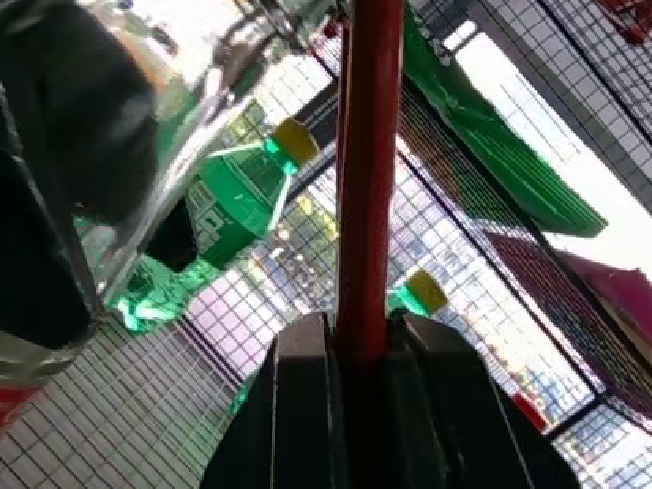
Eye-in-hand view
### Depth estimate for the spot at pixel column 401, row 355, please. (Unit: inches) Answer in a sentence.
The distance between the lens and the spot at pixel column 401, row 355 is 3.2in.

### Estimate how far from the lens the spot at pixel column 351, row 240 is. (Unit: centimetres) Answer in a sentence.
The spot at pixel column 351, row 240 lies at roughly 8.1cm from the camera.

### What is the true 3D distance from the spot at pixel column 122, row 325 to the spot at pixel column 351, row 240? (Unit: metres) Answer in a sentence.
The vector from the spot at pixel column 122, row 325 to the spot at pixel column 351, row 240 has a length of 0.305m.

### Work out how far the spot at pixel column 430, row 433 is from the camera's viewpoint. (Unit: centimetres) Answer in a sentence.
The camera is separated from the spot at pixel column 430, row 433 by 6.8cm.

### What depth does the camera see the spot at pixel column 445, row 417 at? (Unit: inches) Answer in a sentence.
Seen from the camera, the spot at pixel column 445, row 417 lies at a depth of 2.7in.

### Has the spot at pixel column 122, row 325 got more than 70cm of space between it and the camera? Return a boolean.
false

